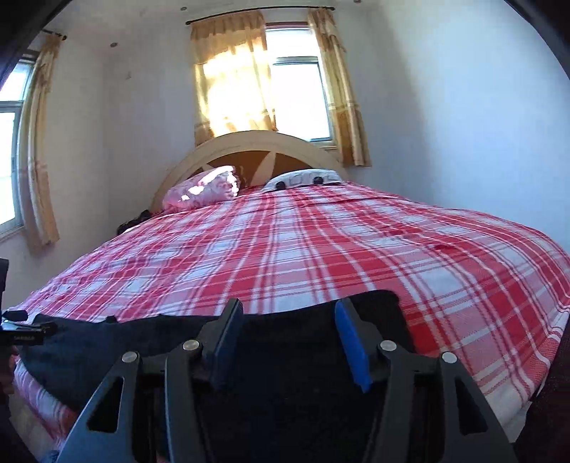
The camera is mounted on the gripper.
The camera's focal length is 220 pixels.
How far does the camera sit from the spot at pixel (207,173), in meters?
1.44 meters
The spot at pixel (293,86) from the spot at pixel (349,164), distance, in meters?
0.92 meters
For the spot at pixel (329,162) and the spot at pixel (258,198), whose distance to the camera is larger?
the spot at pixel (329,162)
Distance of the spot at pixel (292,109) relative to the spot at pixel (329,162), in meters?
0.62 meters
does the spot at pixel (349,164) exceed 0.8 meters in distance from the camera
Write 1 for yes and 0 for no.
1
How far into the scene is the spot at pixel (299,91), counting from the camera, in meters?
1.68 meters
Give me the depth of the spot at pixel (293,86). In meters, please.
1.65 meters
Give me the depth of the spot at pixel (292,109). In meters, please.
1.74 meters
